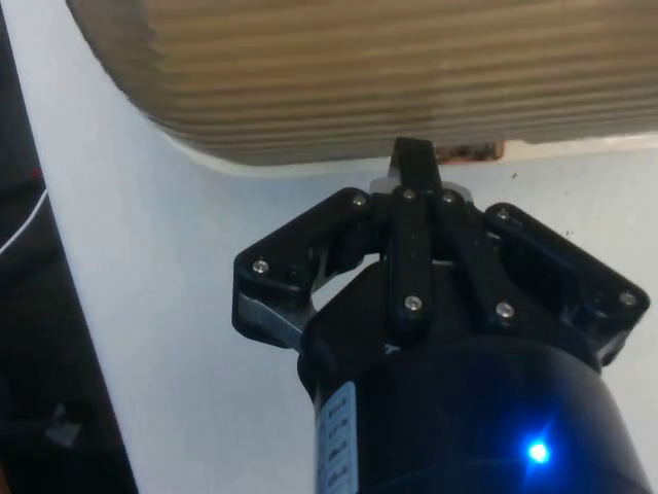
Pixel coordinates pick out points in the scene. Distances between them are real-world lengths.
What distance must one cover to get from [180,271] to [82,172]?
0.376 ft

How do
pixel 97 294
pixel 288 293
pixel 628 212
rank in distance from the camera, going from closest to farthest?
pixel 288 293, pixel 628 212, pixel 97 294

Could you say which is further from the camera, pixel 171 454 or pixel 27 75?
pixel 171 454

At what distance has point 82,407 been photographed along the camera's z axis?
6.087ft

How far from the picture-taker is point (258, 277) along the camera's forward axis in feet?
0.510

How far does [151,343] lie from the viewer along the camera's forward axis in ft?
1.899

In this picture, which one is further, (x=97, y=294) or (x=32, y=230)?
(x=32, y=230)

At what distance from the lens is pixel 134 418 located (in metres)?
0.618

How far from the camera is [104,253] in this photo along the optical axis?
1.816 feet

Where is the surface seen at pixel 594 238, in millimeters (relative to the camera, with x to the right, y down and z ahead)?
(193, -14, 461)

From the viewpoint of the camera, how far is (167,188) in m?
0.517

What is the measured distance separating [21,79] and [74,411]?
156.5cm

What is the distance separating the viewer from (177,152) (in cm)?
50.4

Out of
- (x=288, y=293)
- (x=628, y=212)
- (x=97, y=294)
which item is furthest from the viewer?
(x=97, y=294)

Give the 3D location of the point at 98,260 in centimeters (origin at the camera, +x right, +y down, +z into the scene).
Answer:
(-20.6, 0.3, 55.7)

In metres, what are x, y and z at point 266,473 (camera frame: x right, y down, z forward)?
(-0.062, 0.209, 0.610)

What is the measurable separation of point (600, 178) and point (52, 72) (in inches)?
16.71

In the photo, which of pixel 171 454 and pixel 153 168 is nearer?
pixel 153 168

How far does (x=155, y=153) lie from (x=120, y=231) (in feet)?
0.263

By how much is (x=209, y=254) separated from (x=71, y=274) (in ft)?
0.512

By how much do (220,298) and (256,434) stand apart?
0.142 metres

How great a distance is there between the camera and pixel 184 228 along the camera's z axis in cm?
52.8

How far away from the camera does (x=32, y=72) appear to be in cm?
50.5
